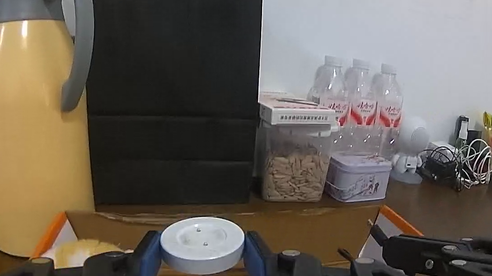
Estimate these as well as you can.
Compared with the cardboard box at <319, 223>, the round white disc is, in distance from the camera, closer.
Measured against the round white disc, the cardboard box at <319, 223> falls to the right in the image.
